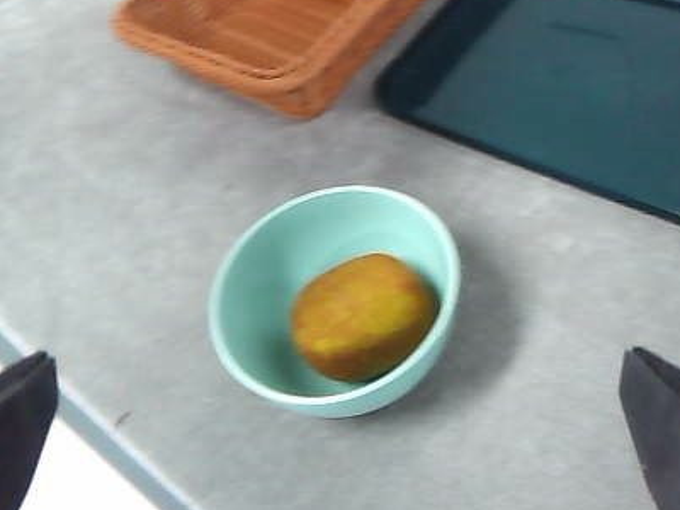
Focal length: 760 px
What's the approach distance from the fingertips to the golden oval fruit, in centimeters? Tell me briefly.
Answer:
Something like 21.0 cm.
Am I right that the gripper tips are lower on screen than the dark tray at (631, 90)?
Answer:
Yes.
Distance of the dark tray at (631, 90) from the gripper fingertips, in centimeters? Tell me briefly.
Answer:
38.5 cm, roughly.
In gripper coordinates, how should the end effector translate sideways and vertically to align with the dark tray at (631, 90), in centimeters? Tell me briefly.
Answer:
Move 17.4 cm right and 3.8 cm down.
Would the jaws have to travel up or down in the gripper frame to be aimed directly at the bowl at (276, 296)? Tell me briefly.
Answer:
You'd move down.
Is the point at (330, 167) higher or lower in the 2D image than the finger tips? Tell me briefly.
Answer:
In the 2D image, the point at (330, 167) appears higher than the finger tips.
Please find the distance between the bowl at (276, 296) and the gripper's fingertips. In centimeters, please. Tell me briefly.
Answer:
It measures 28.4 cm.
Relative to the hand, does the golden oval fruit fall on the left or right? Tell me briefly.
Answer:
Right!
